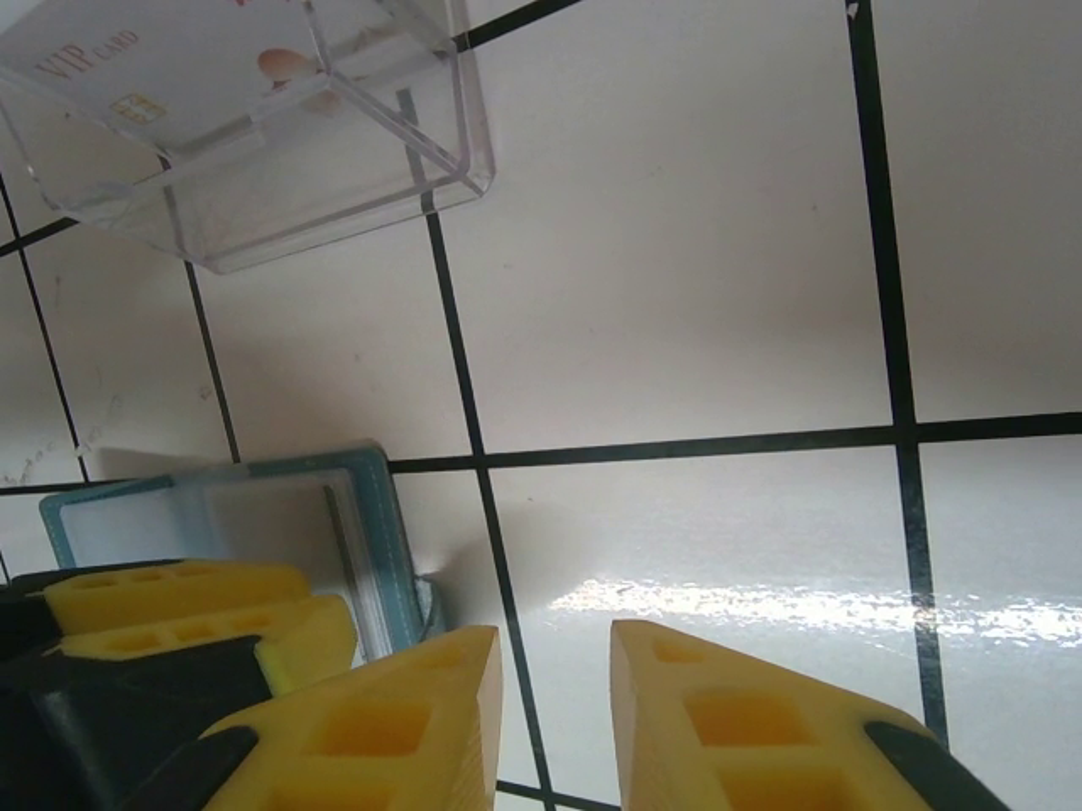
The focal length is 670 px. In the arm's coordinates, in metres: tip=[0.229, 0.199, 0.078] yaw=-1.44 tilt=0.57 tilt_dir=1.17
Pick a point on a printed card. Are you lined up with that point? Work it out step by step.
Printed card: at (218, 70)
Spot straight below the gripper: (698, 514)
Offset right in the picture ~ -0.104 m
Offset up in the picture ~ 0.101 m
Picture right, in the arm's axes = (cos(yaw), sin(yaw)) = (cos(-1.44), sin(-1.44)) = (0.130, -0.991)
Picture up, in the arm's axes = (-sin(yaw), cos(yaw)) = (0.991, 0.130)
Move = offset right * picture right + offset up * picture up = -0.104 * (0.130, -0.991) + 0.101 * (0.991, 0.130) = (0.087, 0.116) m
Goal = tip + move = (0.229, 0.199) + (0.087, 0.116) = (0.316, 0.315) m
Length of the move = sqrt(0.087**2 + 0.116**2) = 0.145 m
Lined up (within 0.02 m)? 0.145 >= 0.02, so no
